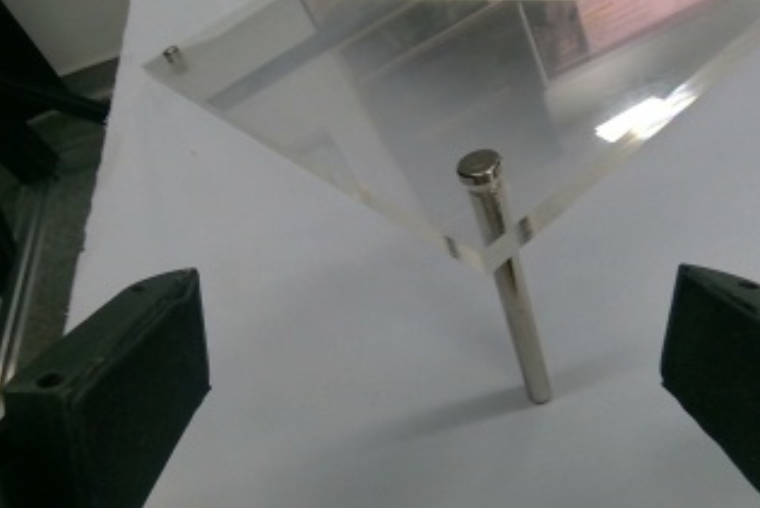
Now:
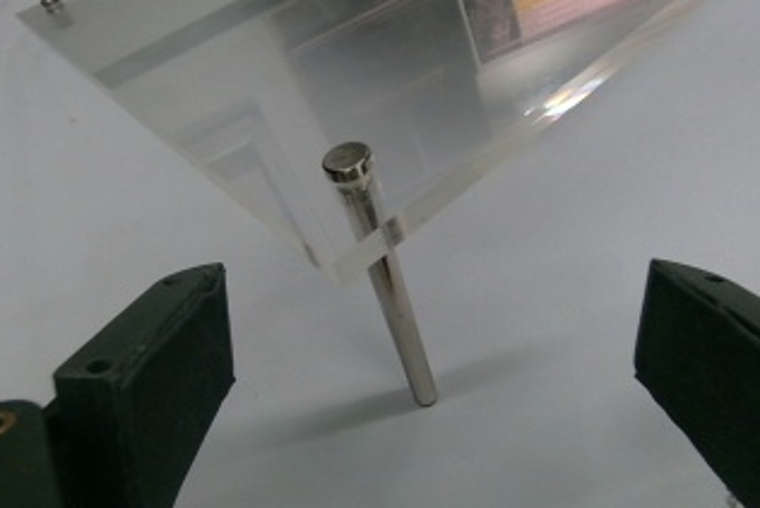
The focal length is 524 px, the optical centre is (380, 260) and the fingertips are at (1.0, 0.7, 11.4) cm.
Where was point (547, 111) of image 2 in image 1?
[654, 117]
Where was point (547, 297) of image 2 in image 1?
[653, 298]
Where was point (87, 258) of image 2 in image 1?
[216, 273]
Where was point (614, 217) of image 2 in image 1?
[711, 221]
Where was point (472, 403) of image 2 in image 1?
[586, 401]
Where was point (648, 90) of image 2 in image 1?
[741, 92]
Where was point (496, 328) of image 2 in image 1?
[606, 328]
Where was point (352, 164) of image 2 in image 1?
[484, 169]
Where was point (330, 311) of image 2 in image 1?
[443, 314]
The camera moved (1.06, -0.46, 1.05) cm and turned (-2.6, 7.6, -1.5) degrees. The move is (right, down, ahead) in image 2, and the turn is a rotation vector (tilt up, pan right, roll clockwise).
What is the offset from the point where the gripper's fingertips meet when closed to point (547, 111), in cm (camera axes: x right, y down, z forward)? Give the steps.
In image 1: (654, 117)
Lens distortion: small, but there's too little parallax to triangulate reliably
Estimated depth ≈ 17.6 cm
Right of the camera = (x - centre x) × depth / focal length = (547 - 380) × 17.6 / 524 = 5.6 cm
Down from the camera = (y - centre y) × depth / focal length = (111 - 260) × 17.6 / 524 = -5.0 cm
From the fingertips = (right, down, depth) - fingertips = (5.6, -5.0, 17.6) - (1.0, 0.7, 11.4) = (4.6, -5.7, 6.2) cm
Is that point where the fingertips would close? no
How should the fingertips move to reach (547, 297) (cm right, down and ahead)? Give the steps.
In image 1: (653, 298)
Lens distortion: small, but there's too little parallax to triangulate reliably
Estimated depth ≈ 14.0 cm
Right of the camera = (x - centre x) × depth / focal length = (547 - 380) × 14.0 / 524 = 4.5 cm
Down from the camera = (y - centre y) × depth / focal length = (297 - 260) × 14.0 / 524 = 1.0 cm
From the fingertips = (right, down, depth) - fingertips = (4.5, 1.0, 14.0) - (1.0, 0.7, 11.4) = (3.5, 0.3, 2.6) cm
Is that point where the fingertips would close? no
